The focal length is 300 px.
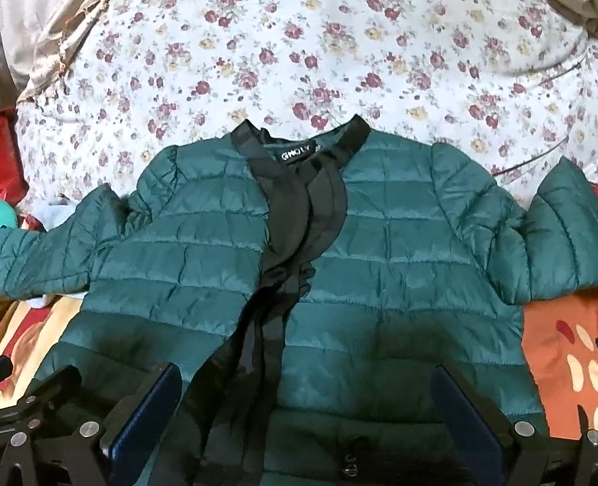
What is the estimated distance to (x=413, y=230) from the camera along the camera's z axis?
0.271 m

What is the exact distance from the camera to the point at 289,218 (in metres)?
0.291

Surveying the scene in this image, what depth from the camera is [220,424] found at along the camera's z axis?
15.9cm

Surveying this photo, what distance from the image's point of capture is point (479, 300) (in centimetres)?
21.0

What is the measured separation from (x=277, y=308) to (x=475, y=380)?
15.7 centimetres

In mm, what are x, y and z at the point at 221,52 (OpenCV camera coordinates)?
(-118, -301, 381)

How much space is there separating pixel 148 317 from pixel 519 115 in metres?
0.551

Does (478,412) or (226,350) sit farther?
(226,350)

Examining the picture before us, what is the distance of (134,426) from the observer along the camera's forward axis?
0.064 metres

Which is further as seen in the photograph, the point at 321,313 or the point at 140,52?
the point at 140,52

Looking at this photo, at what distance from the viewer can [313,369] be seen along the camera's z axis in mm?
181

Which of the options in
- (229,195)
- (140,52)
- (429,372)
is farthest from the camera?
(140,52)

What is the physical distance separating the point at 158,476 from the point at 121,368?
0.343 ft

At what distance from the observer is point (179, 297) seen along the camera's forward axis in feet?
0.825

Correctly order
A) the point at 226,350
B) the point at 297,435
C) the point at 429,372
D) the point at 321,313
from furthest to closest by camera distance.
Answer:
the point at 321,313, the point at 226,350, the point at 429,372, the point at 297,435

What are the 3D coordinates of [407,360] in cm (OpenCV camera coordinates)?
(7.4, 7.8, 18.0)

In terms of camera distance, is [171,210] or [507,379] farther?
[171,210]

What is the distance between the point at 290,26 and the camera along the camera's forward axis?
35.6cm

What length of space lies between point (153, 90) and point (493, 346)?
573 mm

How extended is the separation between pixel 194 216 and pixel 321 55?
28.5 cm

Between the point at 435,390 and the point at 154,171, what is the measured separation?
405 millimetres

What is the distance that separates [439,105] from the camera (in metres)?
0.358

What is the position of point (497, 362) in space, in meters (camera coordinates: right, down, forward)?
(0.144, 0.081, 0.165)
